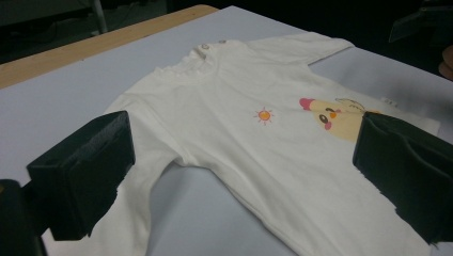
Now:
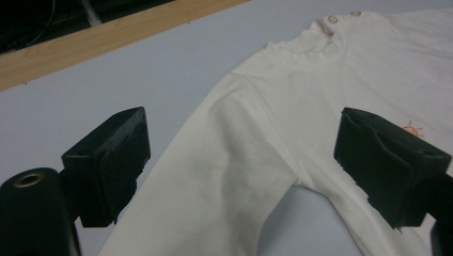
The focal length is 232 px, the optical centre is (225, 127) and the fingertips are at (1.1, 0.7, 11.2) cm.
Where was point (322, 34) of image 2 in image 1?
[199, 58]
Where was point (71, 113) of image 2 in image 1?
out of view
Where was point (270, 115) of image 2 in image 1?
[159, 119]
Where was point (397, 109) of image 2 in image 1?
[256, 101]
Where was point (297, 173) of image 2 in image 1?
[183, 155]
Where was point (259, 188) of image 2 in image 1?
[145, 166]
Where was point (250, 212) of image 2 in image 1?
[140, 185]
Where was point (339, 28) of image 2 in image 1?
[210, 52]
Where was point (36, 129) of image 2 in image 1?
out of view
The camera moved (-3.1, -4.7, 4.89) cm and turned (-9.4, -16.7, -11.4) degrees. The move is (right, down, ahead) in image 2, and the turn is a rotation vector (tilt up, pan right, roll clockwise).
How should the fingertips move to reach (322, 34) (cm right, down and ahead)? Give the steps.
Same point in image 1: (199, 58)
Lens distortion: small
Corrected for the turn = (199, 58) rotated by (9.4, 16.7, 11.4) degrees = (287, 15)
Disparity in x = 287 − 322 = -35 px
Pixels from centre = 287 − 225 = 62 px
Depth = (focal length × move right − pixels from centre × move ahead) ÷ disparity = (232 × (-3.1) − 62 × 4.89) ÷ (-35) = (-719.2 − 303.18) ÷ (-35) = -1022.38 ÷ (-35) = 29.2 cm
Right of the camera = (x − centre x) × depth ÷ focal length = (322 − 225) × 29.2 ÷ 232 = 12.2 cm
Down from the camera = (y − centre y) × depth ÷ focal length = (34 − 127) × 29.2 ÷ 232 = -11.7 cm
From the fingertips = (right, down, depth) − fingertips = (12.2, -11.7, 29.2) − (1.1, 0.7, 11.2) = (11.1, -12.4, 18.0) cm
Would closing now pinch that exact spot? no
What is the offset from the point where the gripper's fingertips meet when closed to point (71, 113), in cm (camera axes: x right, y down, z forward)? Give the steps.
Same point in image 1: out of view, so can't triangulate
Estimated depth ≈ 22.0 cm
Right of the camera ≈ -14.8 cm
Down from the camera ≈ -1.3 cm
From the fingertips = (right, down, depth) − fingertips = (-14.8, -1.3, 22.0) − (1.1, 0.7, 11.2) = (-15.9, -2.0, 10.8) cm
Would closing now pinch that exact spot? no
